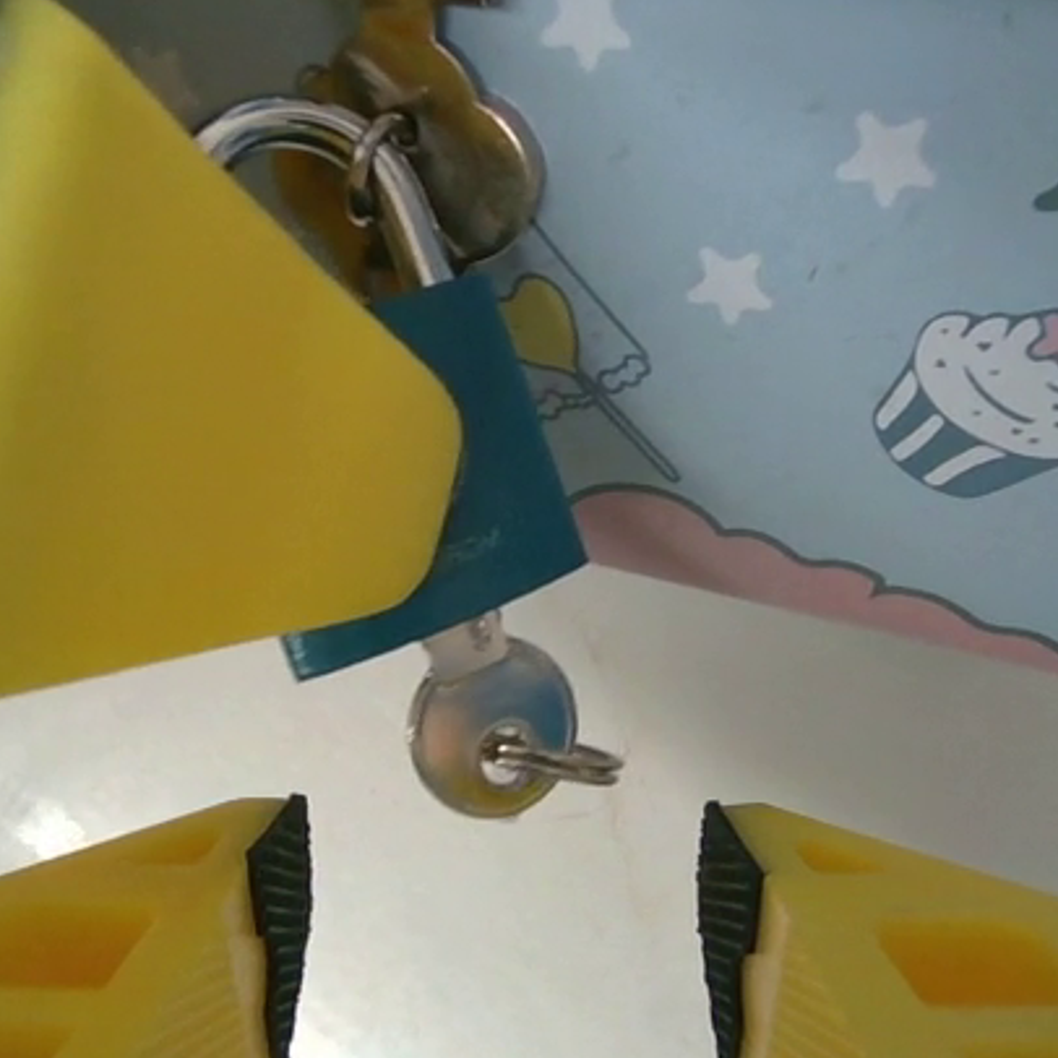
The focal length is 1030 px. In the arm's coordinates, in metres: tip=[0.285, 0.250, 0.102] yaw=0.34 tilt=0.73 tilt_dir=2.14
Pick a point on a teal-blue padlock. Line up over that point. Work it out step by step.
Teal-blue padlock: pixel (491, 480)
Going straight down, the gripper lands at: (602, 795)
Gap right in the image: about 0.004 m
Gap up in the image: about 0.029 m
Image right, in the arm's axes = (cos(yaw), sin(yaw)) = (cos(0.34), sin(0.34)) = (0.943, 0.333)
Image up, in the arm's axes = (-sin(yaw), cos(yaw)) = (-0.333, 0.943)
Move = gap right * image right + gap up * image up = 0.004 * (0.943, 0.333) + 0.029 * (-0.333, 0.943) = (-0.006, 0.029) m
Target = tip + move = (0.285, 0.250) + (-0.006, 0.029) = (0.279, 0.279) m
Distance to move = sqrt((-0.006)^2 + 0.029^2) = 0.030 m
Already lined up (within 0.02 m)? 0.030 >= 0.02, so no
